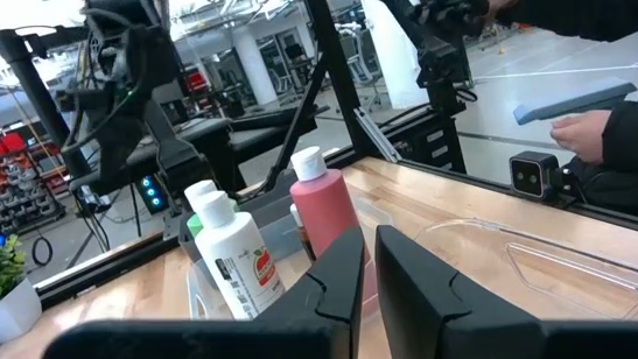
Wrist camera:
- Compute the depth of the spot at pixel [163, 134] in camera coordinates. Tell me briefly.
- 722 millimetres, roughly.
- Estimate the distance from the camera to the spot at pixel [250, 7]. Tell me briefly.
- 3961 millimetres from the camera.
- As seen in the photo, which lies farther from the camera: the spot at pixel [208, 148] or the spot at pixel [2, 103]? Tell me briefly.
- It would be the spot at pixel [2, 103].
- Measure how far the spot at pixel [434, 208] and the spot at pixel [250, 7] are from each other. Tell me briefly.
- About 4005 millimetres.
- How far apart, point to point, are the spot at pixel [114, 122] and the spot at pixel [163, 134]? Tell me briefly.
- Best guess: 206 millimetres.
- Give me the range from the camera to the spot at pixel [434, 208]. Tell me briefly.
- It's roughly 519 millimetres from the lens.
- Seen from the camera, which is farther off, the spot at pixel [203, 173] or the spot at pixel [114, 122]? Tell me briefly.
- That's the spot at pixel [203, 173].
- How far is the spot at pixel [2, 103] away from the spot at pixel [203, 173]? Tell me briefly.
- Roughly 4329 millimetres in a straight line.
